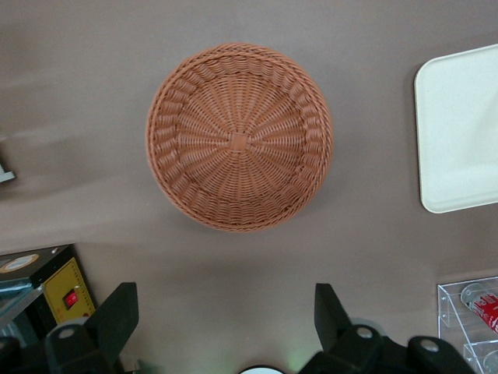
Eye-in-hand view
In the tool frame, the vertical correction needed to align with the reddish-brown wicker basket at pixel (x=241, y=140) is 3 in up.
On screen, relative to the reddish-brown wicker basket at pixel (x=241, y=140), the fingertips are lower.
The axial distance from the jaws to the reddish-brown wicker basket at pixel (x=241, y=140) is 14 in.
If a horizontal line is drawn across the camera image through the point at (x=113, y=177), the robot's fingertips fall below it.
